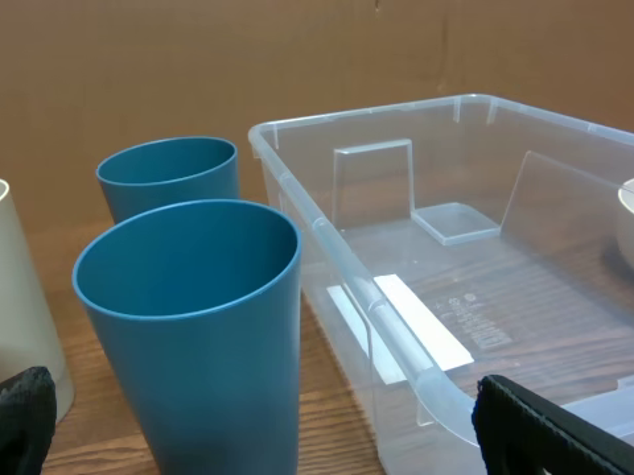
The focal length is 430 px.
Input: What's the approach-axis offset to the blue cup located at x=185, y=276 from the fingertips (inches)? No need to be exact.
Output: 5 inches more.
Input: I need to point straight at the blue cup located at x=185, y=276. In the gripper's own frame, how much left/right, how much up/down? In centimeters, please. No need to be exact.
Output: Go 4 centimeters to the left and 4 centimeters down.
